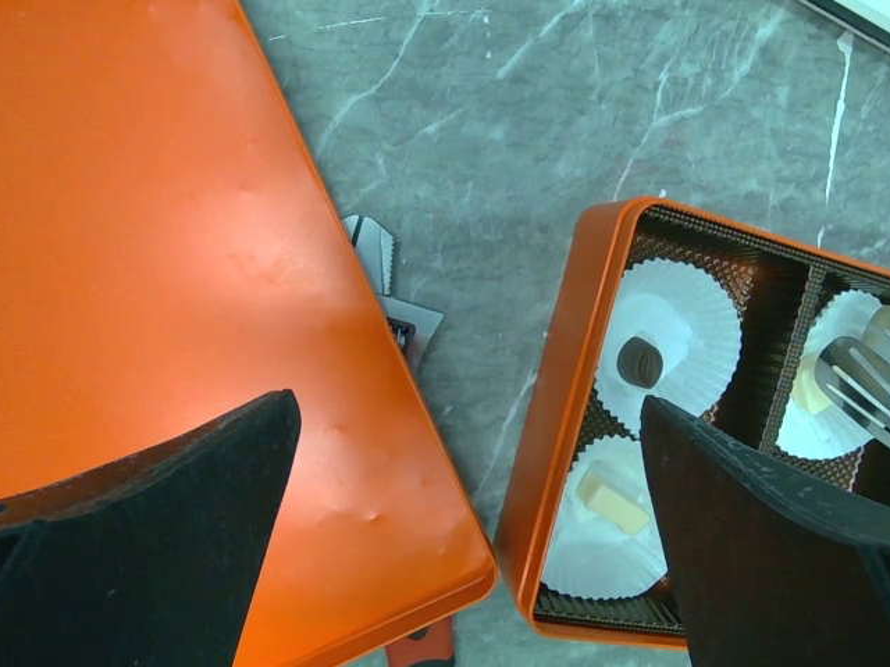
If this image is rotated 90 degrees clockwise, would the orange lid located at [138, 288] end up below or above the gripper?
above
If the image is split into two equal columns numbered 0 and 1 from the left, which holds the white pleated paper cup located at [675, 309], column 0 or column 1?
column 1
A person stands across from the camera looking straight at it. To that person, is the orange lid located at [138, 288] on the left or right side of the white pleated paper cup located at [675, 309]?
right
